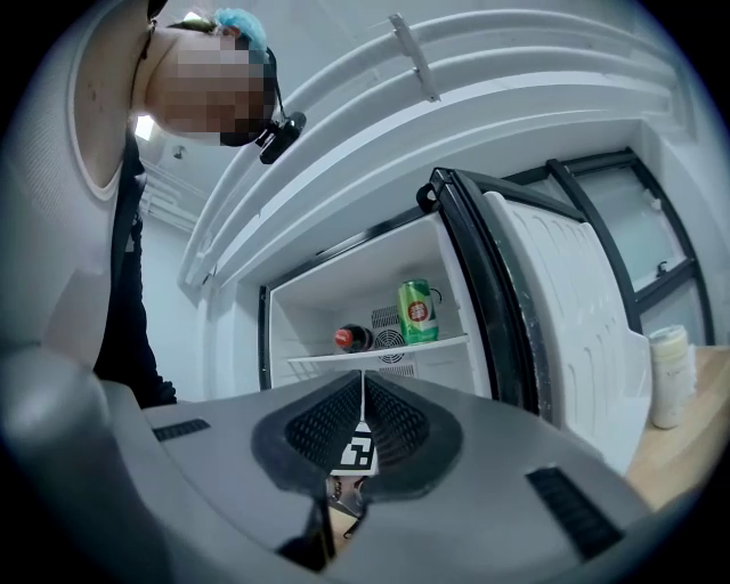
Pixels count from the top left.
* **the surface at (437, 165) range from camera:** 0.693 m
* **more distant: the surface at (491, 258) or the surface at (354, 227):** The surface at (354, 227)
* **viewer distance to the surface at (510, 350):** 0.106 m
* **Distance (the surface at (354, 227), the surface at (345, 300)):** 0.754 m
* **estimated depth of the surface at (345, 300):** 0.451 m
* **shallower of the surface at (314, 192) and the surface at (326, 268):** The surface at (326, 268)
